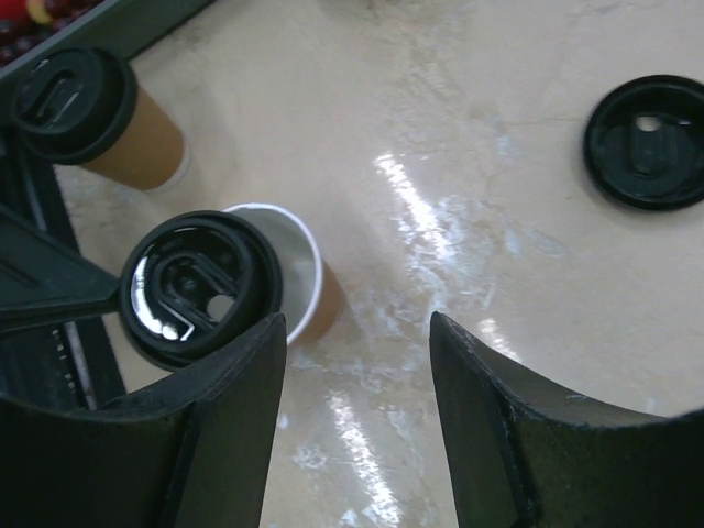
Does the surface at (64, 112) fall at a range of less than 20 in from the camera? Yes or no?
yes
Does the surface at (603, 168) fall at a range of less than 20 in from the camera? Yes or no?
yes
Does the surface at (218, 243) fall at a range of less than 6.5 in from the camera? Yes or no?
no
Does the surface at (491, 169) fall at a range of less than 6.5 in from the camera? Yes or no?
no
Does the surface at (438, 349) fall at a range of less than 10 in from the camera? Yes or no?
yes
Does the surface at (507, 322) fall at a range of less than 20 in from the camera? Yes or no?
yes
